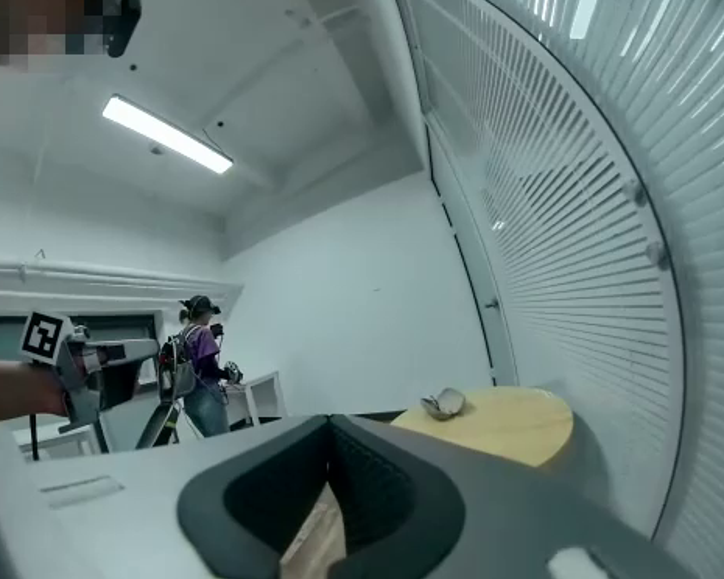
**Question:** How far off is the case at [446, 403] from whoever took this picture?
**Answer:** 0.77 metres

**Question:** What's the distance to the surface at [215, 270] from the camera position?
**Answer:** 2.99 metres

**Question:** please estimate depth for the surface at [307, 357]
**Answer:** 2.59 metres

